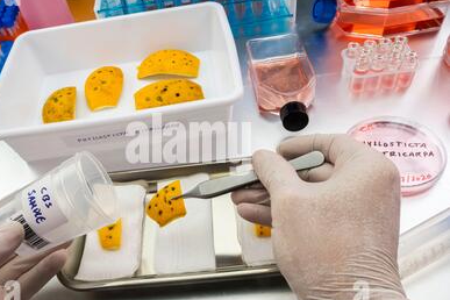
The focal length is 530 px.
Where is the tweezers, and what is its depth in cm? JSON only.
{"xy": [247, 178], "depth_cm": 43.8}
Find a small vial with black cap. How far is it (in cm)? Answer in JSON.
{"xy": [281, 78], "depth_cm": 55.1}
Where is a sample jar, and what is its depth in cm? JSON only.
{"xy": [62, 204], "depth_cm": 40.5}
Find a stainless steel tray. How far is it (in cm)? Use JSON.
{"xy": [221, 240], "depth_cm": 46.8}
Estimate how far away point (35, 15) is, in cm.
60.2
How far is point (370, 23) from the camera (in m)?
0.591
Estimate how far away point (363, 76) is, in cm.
55.5
